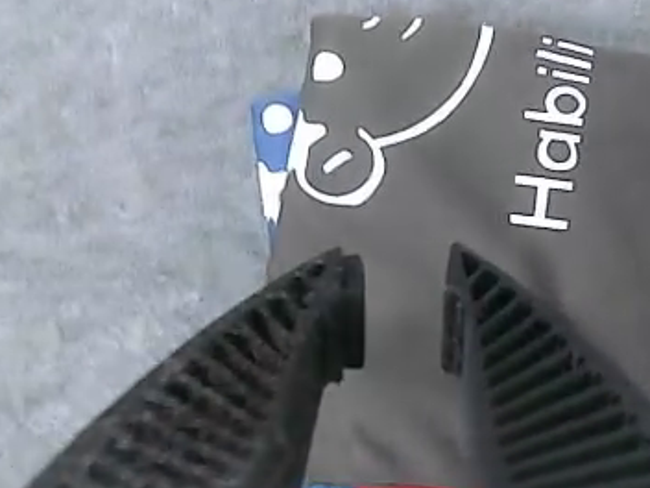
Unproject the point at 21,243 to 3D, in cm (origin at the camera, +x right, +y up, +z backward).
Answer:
(-10.9, 0.1, -31.9)

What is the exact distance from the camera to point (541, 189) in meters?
0.264

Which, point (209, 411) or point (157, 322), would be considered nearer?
point (209, 411)

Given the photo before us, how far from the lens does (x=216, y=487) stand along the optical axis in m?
0.090

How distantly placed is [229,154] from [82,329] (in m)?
0.081

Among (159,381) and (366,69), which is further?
(366,69)

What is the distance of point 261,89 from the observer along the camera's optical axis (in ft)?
1.058

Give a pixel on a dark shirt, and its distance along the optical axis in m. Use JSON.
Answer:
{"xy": [575, 209], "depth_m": 0.263}

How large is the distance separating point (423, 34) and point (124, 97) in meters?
0.120

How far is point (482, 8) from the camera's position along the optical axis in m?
0.323

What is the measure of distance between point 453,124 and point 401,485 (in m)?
0.111

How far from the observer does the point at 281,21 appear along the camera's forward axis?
0.325m

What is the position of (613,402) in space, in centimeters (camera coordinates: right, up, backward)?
(3.4, -1.9, -10.0)

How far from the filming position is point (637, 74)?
0.873 feet

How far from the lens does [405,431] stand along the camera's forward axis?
0.251m

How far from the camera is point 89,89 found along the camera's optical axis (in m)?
0.324

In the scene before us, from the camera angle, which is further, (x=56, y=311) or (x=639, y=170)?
(x=56, y=311)

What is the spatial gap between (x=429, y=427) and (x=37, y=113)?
0.186m
